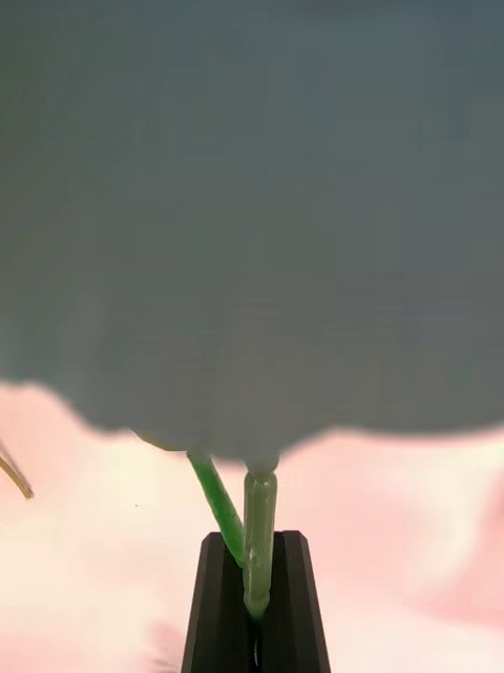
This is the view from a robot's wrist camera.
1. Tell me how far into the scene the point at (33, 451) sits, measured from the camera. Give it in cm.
Roughly 29.2 centimeters
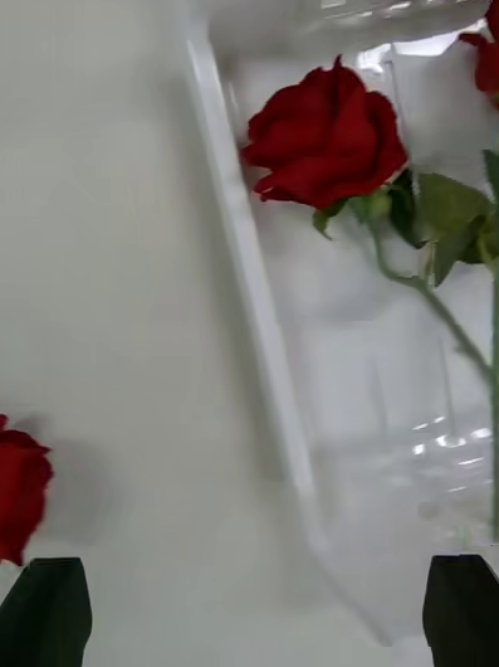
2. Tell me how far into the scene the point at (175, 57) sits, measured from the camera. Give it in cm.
Roughly 29.7 centimeters
